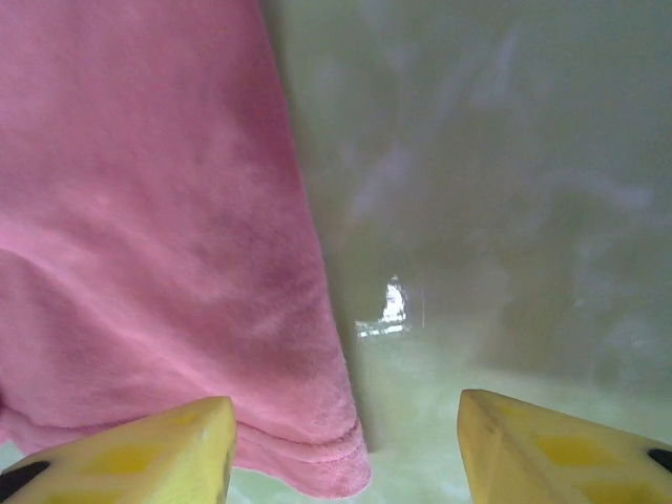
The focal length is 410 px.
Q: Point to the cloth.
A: 148,210
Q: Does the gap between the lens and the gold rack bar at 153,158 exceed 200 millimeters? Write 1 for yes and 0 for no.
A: I can't spot any gold rack bar.
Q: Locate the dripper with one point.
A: I can't see the dripper here.
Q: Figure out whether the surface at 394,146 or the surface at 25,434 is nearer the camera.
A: The surface at 394,146, I think.
